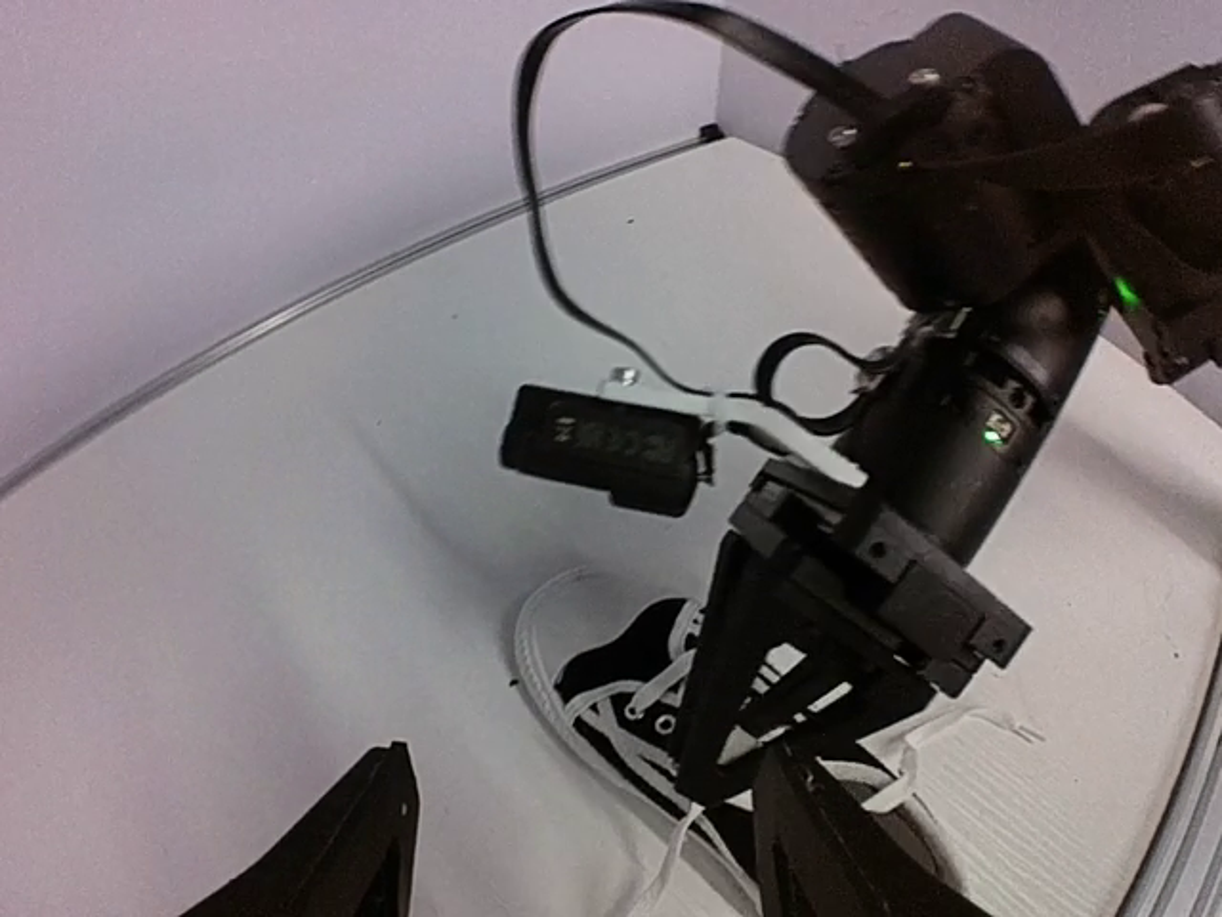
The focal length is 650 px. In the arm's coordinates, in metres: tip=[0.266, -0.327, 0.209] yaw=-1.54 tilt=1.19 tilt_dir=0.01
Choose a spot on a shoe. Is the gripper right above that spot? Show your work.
Shoe: at (604, 650)
Going straight down, the gripper lands at: (583, 879)
Offset right in the picture ≈ 0.009 m
Offset up in the picture ≈ 0.099 m
Picture right, in the arm's axes = (cos(yaw), sin(yaw)) = (cos(-1.54), sin(-1.54)) = (0.031, -1.000)
Picture up, in the arm's axes = (-sin(yaw), cos(yaw)) = (1.000, 0.031)
Move = offset right × picture right + offset up × picture up = 0.009 × (0.031, -1.000) + 0.099 × (1.000, 0.031) = (0.099, -0.006) m
Goal = tip + move = (0.266, -0.327) + (0.099, -0.006) = (0.365, -0.333) m
Length of the move = √(0.099² + (-0.006)²) = 0.099 m
Lined up (within 0.02 m)? 0.099 ≥ 0.02, so no
